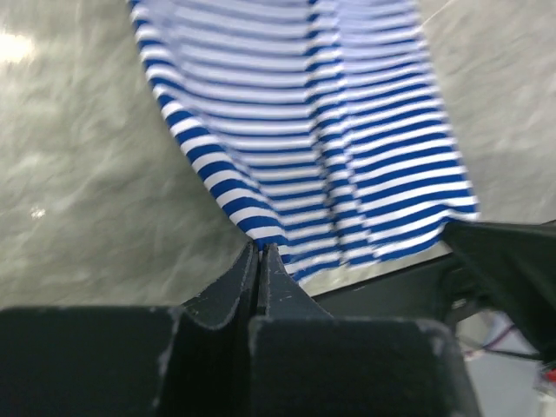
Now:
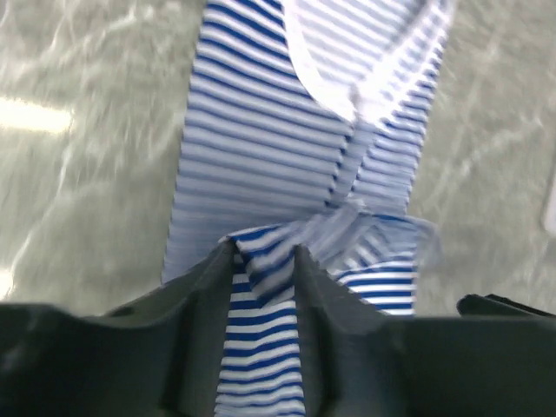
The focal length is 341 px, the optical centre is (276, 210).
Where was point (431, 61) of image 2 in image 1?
out of view
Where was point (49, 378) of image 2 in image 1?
on the gripper
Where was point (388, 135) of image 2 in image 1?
out of view
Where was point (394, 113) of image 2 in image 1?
out of view
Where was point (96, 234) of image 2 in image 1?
out of view
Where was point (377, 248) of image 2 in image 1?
out of view
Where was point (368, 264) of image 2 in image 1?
out of view
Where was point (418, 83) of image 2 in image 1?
out of view
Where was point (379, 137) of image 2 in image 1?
out of view
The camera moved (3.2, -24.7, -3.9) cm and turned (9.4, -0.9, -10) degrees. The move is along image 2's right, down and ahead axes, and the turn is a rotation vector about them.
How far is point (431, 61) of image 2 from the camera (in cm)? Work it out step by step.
In image 1: out of view, so can't triangulate
Depth by eye ≈ 29.3 cm
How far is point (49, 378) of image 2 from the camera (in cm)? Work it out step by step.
In image 1: it moves with the camera, so can't triangulate
Depth by eye ≈ 3.3 cm
